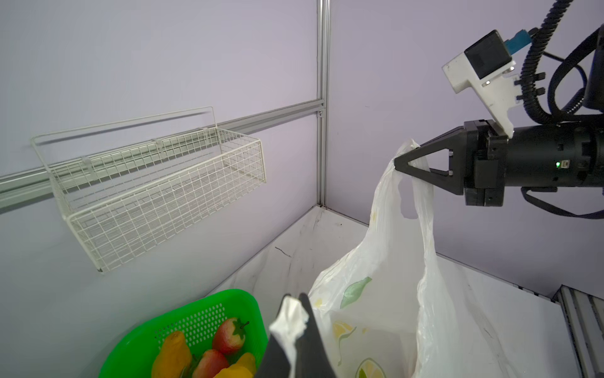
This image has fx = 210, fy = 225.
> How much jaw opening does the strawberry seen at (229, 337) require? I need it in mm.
59 mm
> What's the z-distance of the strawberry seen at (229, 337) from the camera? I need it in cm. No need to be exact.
42 cm
